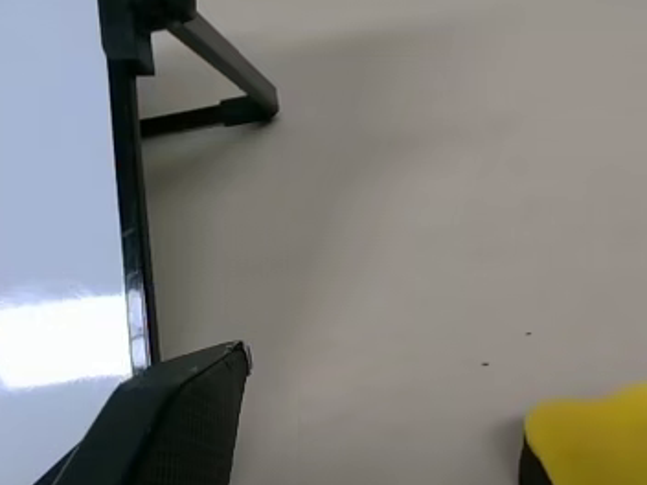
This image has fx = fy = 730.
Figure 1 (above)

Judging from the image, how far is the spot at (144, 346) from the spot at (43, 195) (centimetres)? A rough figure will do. approx. 5 centimetres
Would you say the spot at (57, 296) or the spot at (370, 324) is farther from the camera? the spot at (370, 324)
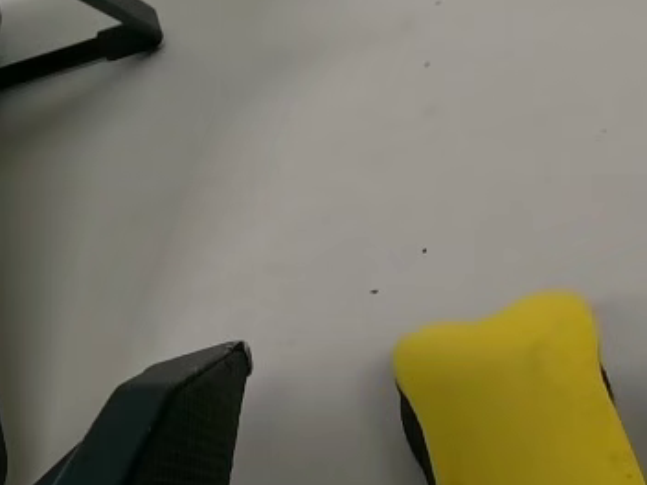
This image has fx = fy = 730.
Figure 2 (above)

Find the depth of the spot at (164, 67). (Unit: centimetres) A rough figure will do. approx. 22 centimetres
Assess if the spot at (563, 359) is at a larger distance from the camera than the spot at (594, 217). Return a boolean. false
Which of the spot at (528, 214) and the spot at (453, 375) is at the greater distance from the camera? the spot at (528, 214)
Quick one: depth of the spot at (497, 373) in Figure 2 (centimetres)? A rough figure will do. approx. 11 centimetres
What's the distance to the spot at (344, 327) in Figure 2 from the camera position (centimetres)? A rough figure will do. approx. 15 centimetres
